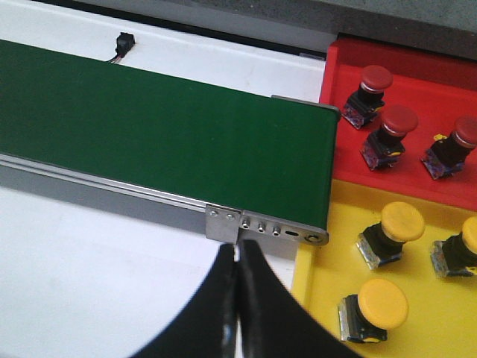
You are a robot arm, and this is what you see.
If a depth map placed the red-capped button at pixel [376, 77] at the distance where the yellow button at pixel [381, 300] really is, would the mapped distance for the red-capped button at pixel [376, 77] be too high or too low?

Too low.

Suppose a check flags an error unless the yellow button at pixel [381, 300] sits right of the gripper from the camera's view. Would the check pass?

Yes.

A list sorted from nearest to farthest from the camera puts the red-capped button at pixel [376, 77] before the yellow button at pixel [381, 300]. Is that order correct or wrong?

Wrong.

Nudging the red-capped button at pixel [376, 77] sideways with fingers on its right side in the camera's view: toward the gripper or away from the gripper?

Toward the gripper.

